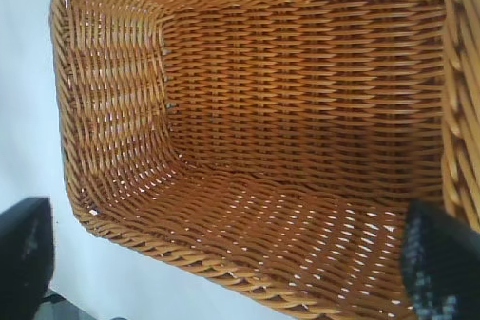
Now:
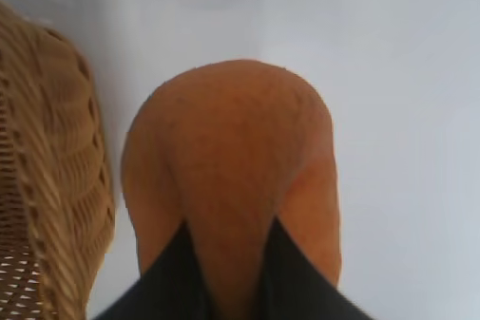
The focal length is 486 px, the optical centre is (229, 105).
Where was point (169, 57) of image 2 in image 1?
out of view
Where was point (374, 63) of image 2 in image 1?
out of view
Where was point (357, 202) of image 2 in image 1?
out of view
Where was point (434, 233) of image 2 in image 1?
out of view
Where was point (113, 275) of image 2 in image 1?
hidden
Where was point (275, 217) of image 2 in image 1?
on the gripper
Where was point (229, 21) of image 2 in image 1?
out of view
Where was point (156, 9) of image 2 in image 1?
out of view
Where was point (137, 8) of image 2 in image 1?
out of view
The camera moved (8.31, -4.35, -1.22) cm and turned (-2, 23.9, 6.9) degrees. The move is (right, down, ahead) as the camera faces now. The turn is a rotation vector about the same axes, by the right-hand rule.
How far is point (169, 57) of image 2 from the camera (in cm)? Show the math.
Match in image 1: out of view, so can't triangulate
Depth by eye ≈ 26.8 cm
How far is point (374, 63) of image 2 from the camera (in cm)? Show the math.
Match in image 1: out of view, so can't triangulate
Depth by eye ≈ 24.2 cm
